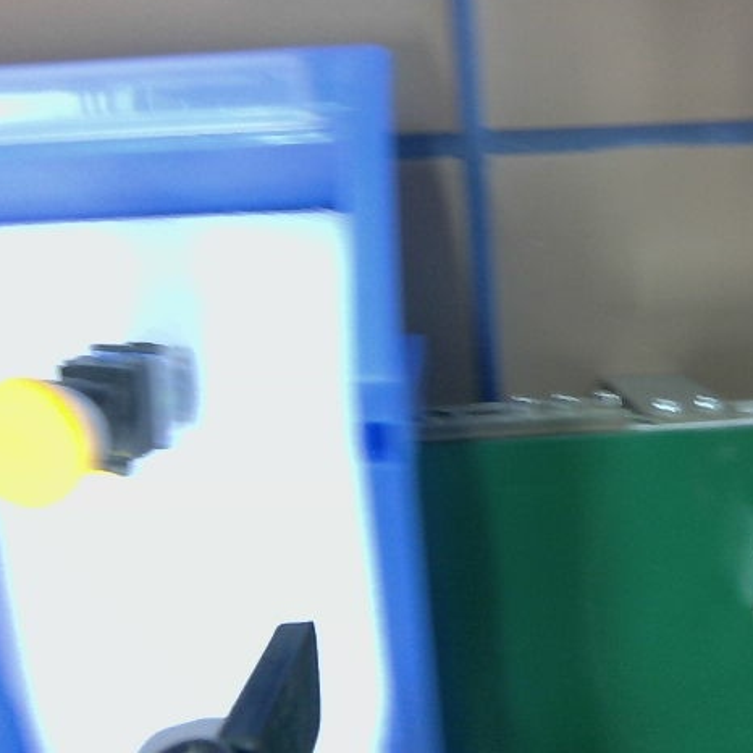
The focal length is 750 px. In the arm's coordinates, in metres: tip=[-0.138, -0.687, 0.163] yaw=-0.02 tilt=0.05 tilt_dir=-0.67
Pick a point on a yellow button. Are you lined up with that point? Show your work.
Yellow button: at (31, 433)
Going straight down, the gripper lands at: (509, 496)
Gap right in the picture ≈ -0.137 m
Gap up in the picture ≈ 0.035 m
Picture right, in the arm's axes = (cos(yaw), sin(yaw)) = (cos(-0.02), sin(-0.02)) = (1.000, -0.020)
Picture up, in the arm's axes = (-sin(yaw), cos(yaw)) = (0.020, 1.000)
Move = gap right × picture right + gap up × picture up = -0.137 × (1.000, -0.020) + 0.035 × (0.020, 1.000) = (-0.136, 0.038) m
Goal = tip + move = (-0.138, -0.687) + (-0.136, 0.038) = (-0.274, -0.649) m
Length of the move = √((-0.136)² + 0.038²) = 0.141 m
Lined up (within 0.02 m)? 0.141 ≥ 0.02, so no
